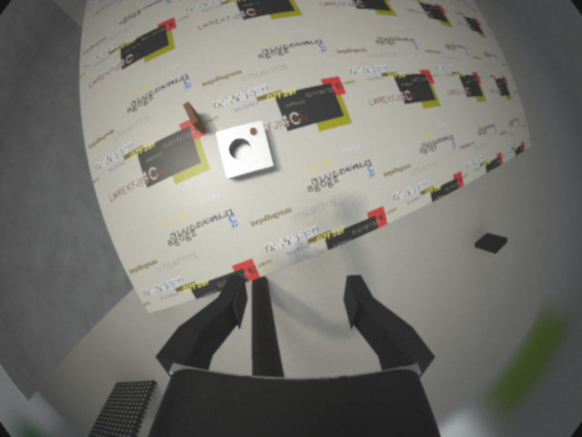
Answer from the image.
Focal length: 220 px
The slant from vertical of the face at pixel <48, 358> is 0°.
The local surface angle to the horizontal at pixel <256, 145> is 0°.
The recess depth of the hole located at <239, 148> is 3.9 centimetres.
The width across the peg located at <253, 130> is 1.0 centimetres.
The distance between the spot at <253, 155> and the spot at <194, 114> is 9.8 centimetres.
